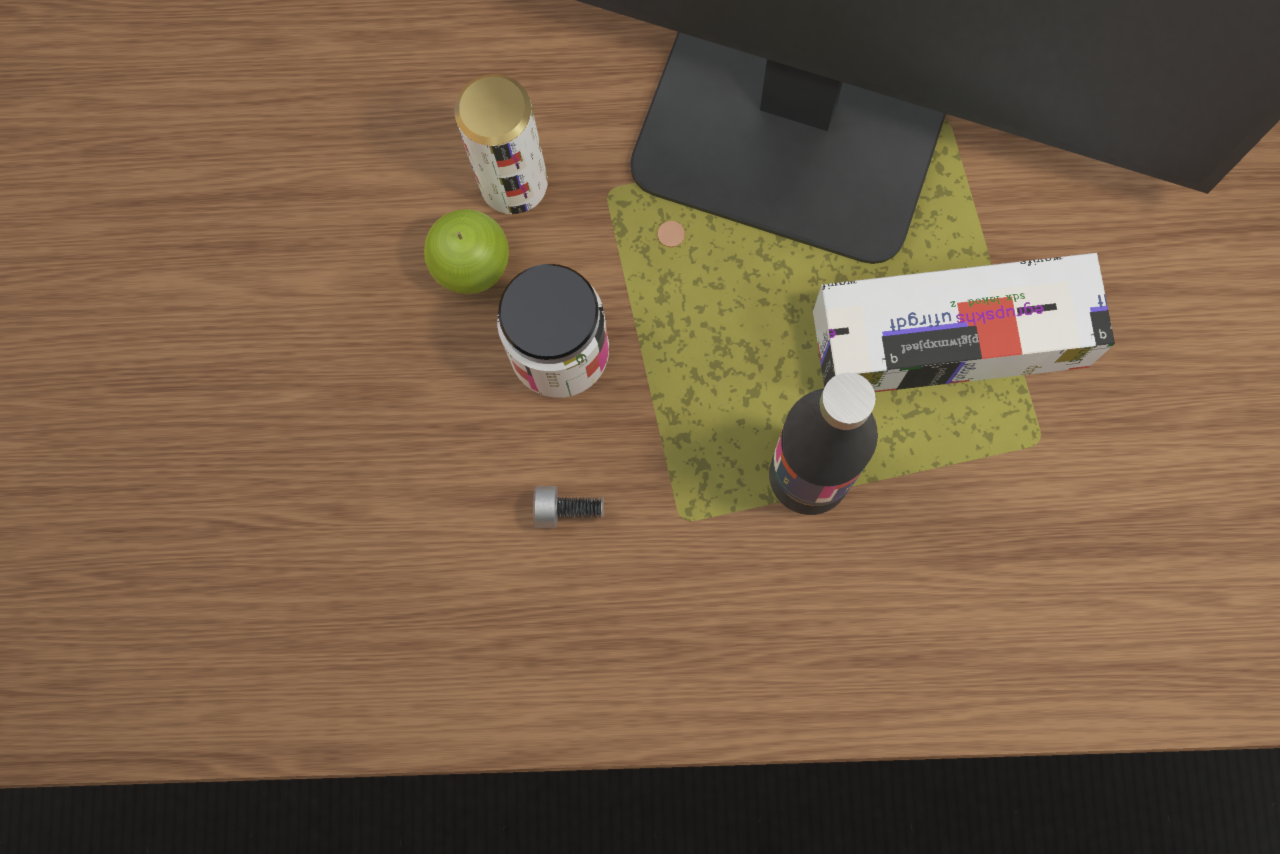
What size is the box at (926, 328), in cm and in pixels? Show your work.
True size ≈ 20.4 cm
Edges: (818, 341), (1107, 308)
Size in pixels = sqrt((1107 - 818)^2 + (341 - 308)^2) = 291 px
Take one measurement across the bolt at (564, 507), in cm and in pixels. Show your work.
True size ≈ 5.0 cm
Edges: (533, 507), (603, 507)
Size in pixels = 603 - 533 = 70 px
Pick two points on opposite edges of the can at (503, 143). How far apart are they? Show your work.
True size ≈ 5.0 cm
Edges: (467, 153), (537, 135)
Size in pixels = sqrt((537 - 467)^2 + (153 - 135)^2) = 72 px
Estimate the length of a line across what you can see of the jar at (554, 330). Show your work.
True size ≈ 7.1 cm
Edges: (503, 343), (604, 318)
Size in pixels = sqrt((604 - 503)^2 + (343 - 318)^2) = 104 px
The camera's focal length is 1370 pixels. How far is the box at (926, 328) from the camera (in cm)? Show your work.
Distance from the camera = focal length * true size / size in pixels = 1370 * 20.4 / 291 = 96.0 cm
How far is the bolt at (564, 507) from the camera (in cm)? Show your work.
Distance from the camera = focal length * true size / size in pixels = 1370 * 5.0 / 70 = 97.9 cm
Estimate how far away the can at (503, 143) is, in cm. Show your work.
Distance from the camera = focal length * true size / size in pixels = 1370 * 5.0 / 72 = 95.1 cm
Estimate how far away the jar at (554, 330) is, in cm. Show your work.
Distance from the camera = focal length * true size / size in pixels = 1370 * 7.1 / 104 = 93.5 cm
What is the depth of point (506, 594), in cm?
99.5
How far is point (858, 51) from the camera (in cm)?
91.3
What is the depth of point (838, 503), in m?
1.00
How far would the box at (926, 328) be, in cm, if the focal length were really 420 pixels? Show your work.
Distance from the camera = focal length * true size / size in pixels = 420 * 20.4 / 291 = 29.4 cm
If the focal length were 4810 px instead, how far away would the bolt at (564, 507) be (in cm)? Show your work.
Distance from the camera = focal length * true size / size in pixels = 4810 * 5.0 / 70 = 343.6 cm
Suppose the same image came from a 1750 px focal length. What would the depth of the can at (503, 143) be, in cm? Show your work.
Distance from the camera = focal length * true size / size in pixels = 1750 * 5.0 / 72 = 121.5 cm
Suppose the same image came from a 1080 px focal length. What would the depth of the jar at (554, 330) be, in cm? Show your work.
Distance from the camera = focal length * true size / size in pixels = 1080 * 7.1 / 104 = 73.7 cm
